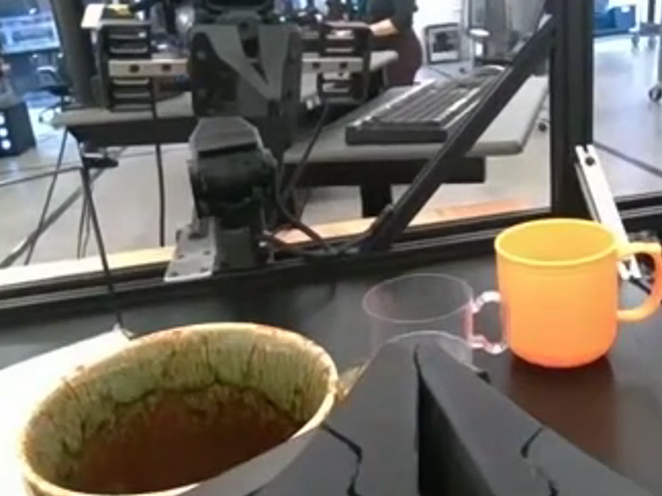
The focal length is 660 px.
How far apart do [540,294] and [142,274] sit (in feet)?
1.490

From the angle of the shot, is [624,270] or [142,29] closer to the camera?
[142,29]

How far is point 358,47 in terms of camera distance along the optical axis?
1.540ft

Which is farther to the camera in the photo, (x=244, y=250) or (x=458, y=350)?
(x=244, y=250)

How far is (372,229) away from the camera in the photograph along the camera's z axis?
711 mm

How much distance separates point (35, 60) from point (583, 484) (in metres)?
5.534

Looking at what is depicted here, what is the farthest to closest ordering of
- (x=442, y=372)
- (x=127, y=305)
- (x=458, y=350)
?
(x=127, y=305)
(x=458, y=350)
(x=442, y=372)

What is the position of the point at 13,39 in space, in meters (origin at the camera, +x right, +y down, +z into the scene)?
(-2.298, -1.508, 4.871)

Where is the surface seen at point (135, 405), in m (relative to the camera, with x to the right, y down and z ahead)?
(-0.074, 0.060, 0.251)

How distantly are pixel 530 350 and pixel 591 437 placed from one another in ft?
0.272

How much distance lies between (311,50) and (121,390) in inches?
11.72

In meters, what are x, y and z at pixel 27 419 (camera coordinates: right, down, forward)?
(-0.096, 0.055, 0.211)

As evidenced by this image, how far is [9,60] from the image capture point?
4.889m

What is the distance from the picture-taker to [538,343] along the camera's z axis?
0.463 meters

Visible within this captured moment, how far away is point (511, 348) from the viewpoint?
0.486 metres

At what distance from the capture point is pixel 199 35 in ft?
1.361

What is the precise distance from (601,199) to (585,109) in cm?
9.4

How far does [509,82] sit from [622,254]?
0.263 m

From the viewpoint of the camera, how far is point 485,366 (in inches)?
19.55

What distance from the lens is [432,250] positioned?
708mm

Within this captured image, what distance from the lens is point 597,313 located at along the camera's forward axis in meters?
0.451

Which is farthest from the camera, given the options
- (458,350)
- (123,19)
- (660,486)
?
(458,350)

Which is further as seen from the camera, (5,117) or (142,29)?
(5,117)
